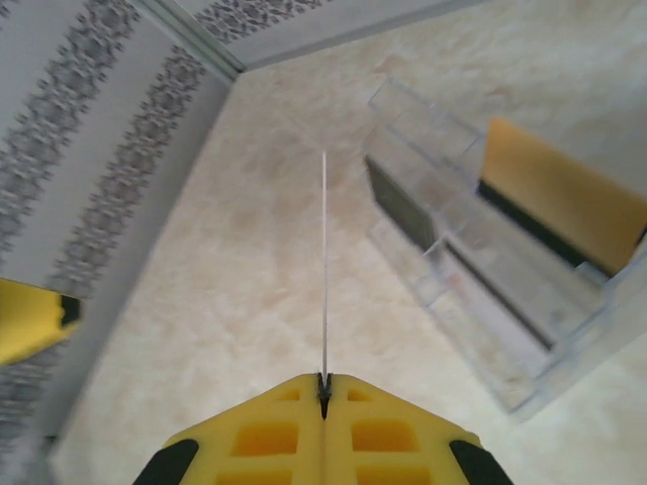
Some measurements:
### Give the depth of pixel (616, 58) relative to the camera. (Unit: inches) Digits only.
11.1

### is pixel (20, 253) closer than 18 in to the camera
no

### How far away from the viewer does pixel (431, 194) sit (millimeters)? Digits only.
341

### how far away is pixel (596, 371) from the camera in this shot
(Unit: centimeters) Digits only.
22.1

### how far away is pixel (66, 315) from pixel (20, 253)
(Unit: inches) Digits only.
17.3

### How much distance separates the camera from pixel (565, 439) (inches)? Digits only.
8.6

